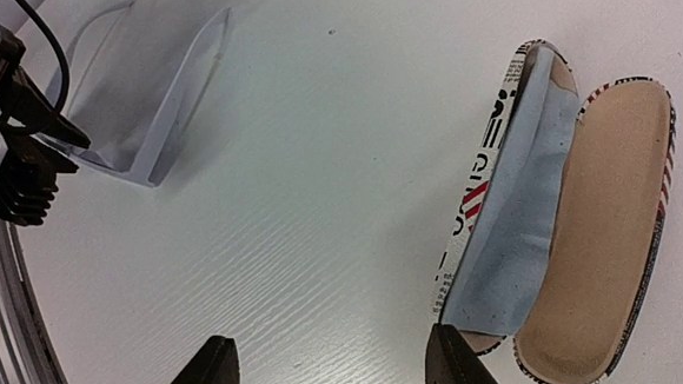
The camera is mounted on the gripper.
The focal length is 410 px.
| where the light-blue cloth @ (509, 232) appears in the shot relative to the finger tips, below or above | above |
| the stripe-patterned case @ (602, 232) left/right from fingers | 135 millimetres to the right |
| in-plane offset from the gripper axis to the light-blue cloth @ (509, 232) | 94 millimetres to the right, 31 millimetres down |
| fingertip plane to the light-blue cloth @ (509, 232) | 85 millimetres |
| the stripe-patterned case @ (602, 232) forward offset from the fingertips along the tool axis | 64 millimetres |
